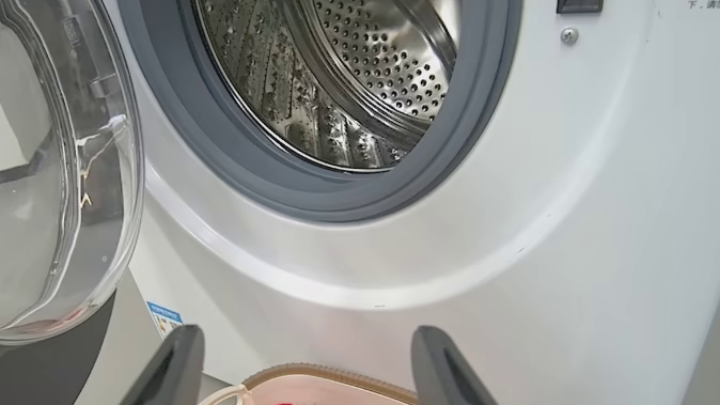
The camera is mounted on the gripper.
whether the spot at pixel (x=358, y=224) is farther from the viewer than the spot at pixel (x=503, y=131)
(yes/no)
yes

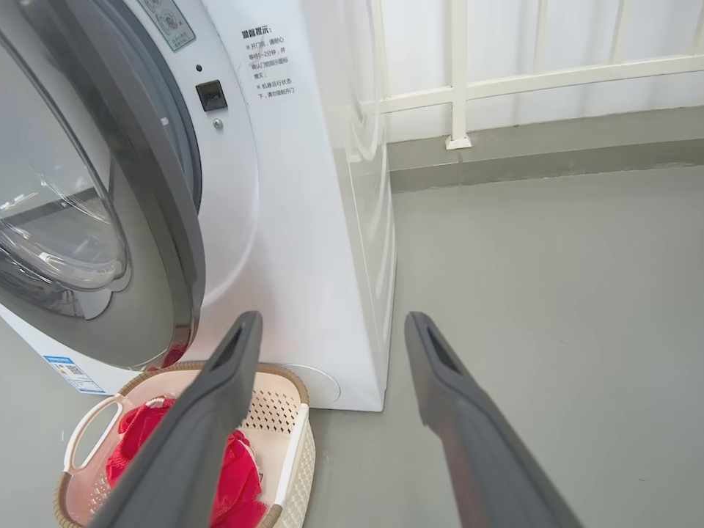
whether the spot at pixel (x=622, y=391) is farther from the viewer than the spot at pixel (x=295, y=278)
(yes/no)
yes

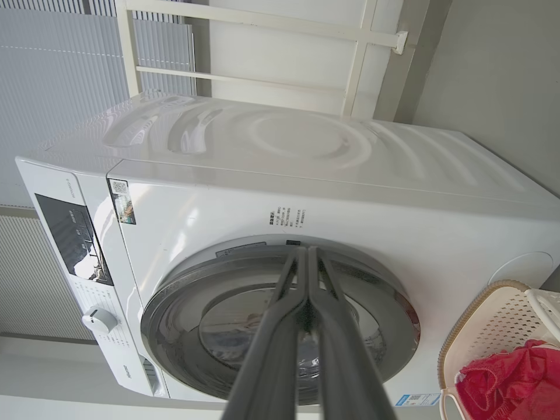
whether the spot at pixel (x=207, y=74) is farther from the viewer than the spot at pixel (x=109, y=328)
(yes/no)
yes

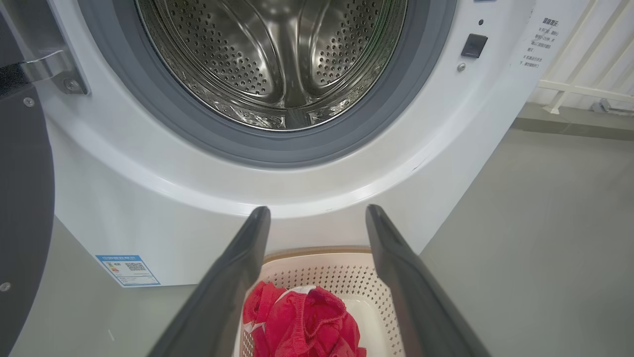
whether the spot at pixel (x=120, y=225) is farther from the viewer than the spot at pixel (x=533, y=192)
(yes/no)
no

